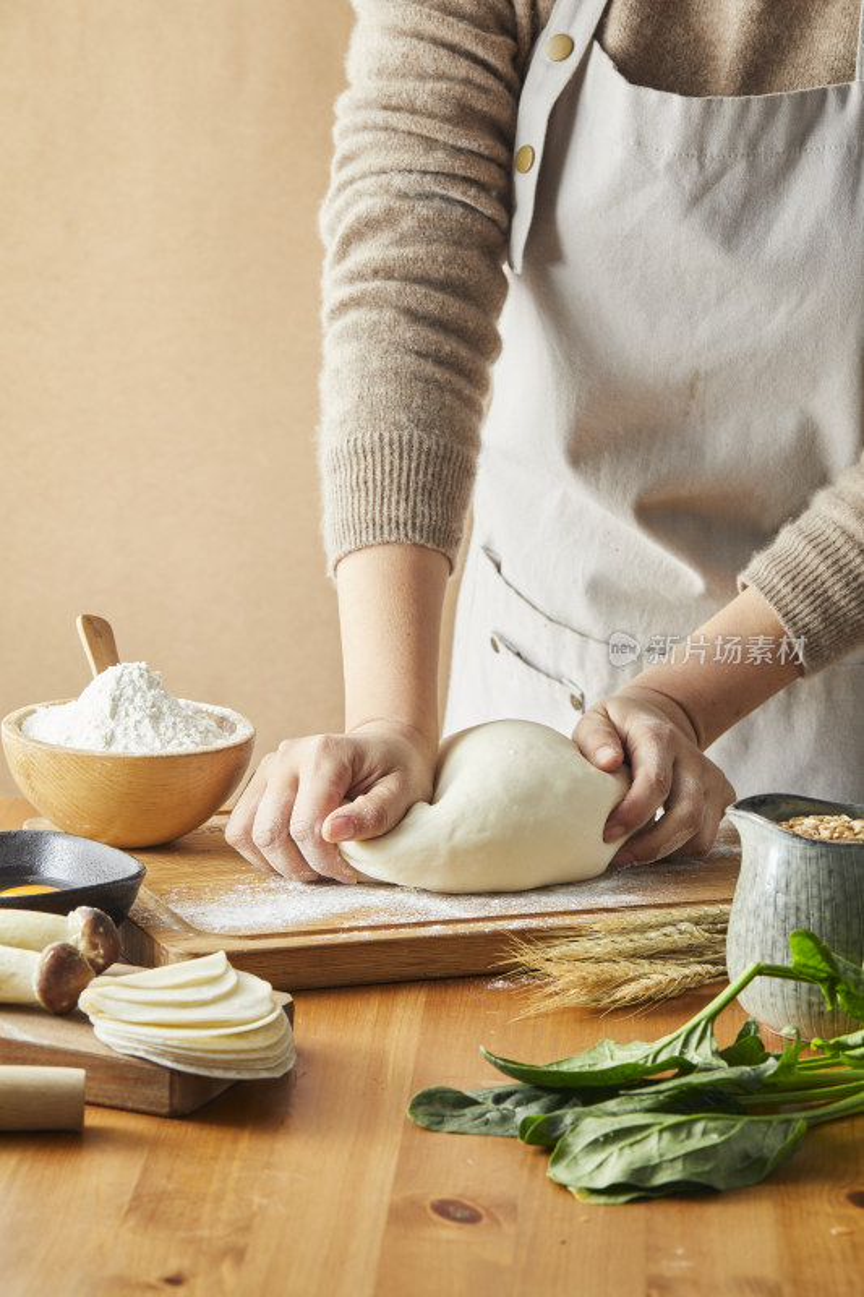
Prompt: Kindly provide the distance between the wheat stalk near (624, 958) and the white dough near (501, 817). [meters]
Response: about 0.156 m

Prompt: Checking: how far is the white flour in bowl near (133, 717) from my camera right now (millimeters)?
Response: about 1323 mm

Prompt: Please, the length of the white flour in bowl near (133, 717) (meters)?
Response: about 0.142 m

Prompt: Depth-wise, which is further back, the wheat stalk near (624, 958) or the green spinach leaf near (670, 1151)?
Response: the wheat stalk

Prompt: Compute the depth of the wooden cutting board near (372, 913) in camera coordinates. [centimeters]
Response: about 122.9 cm

